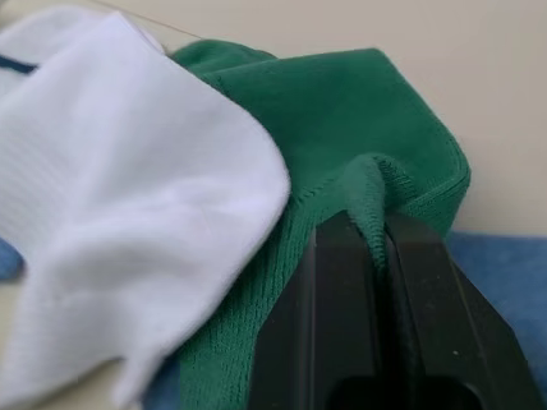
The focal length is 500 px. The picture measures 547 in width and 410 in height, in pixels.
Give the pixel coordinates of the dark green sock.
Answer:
[343,143]

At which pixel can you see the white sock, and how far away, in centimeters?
(107, 190), 13.1 centimeters

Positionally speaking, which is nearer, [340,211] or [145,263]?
[340,211]

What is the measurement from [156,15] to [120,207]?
154 mm

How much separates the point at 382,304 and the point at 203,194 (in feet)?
0.201

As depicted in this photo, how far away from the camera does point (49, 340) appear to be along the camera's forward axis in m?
0.126

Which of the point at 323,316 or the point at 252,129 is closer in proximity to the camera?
the point at 323,316

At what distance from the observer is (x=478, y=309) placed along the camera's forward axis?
0.064 metres

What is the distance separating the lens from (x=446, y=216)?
0.359ft

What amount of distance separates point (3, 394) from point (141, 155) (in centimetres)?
6.9

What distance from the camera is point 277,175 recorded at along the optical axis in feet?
0.392

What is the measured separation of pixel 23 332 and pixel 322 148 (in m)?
0.087

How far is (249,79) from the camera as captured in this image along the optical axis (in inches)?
5.53

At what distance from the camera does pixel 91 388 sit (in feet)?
0.432

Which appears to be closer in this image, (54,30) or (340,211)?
(340,211)

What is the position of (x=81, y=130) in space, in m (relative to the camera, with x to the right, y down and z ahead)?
(-0.054, -0.021, 0.145)

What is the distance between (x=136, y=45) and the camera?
0.479 feet

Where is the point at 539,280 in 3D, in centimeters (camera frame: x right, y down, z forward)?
(6.7, 1.9, 12.2)

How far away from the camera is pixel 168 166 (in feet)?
0.425
